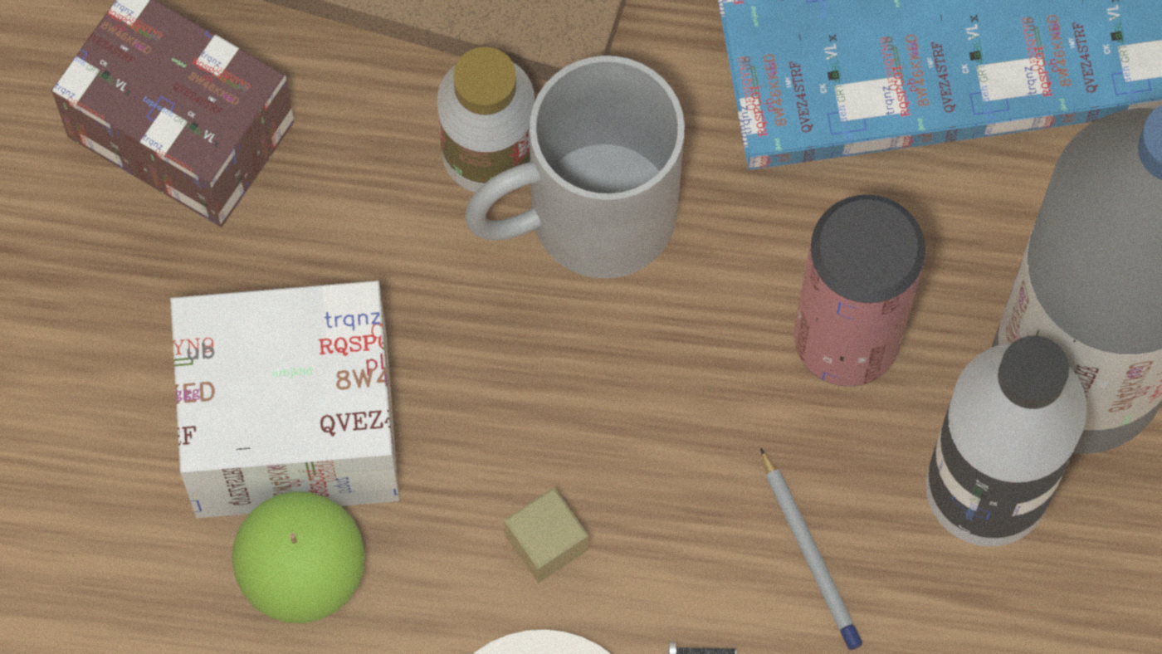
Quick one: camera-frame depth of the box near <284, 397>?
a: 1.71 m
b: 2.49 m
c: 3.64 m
a
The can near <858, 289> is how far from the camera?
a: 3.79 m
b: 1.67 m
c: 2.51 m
b
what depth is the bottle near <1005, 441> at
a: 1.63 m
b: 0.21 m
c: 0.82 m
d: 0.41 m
a
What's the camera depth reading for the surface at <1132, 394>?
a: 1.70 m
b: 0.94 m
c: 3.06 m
a
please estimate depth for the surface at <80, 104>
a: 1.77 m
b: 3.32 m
a
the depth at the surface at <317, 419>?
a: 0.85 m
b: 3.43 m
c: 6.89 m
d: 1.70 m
d
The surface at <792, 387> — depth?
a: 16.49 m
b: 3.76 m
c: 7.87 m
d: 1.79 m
d
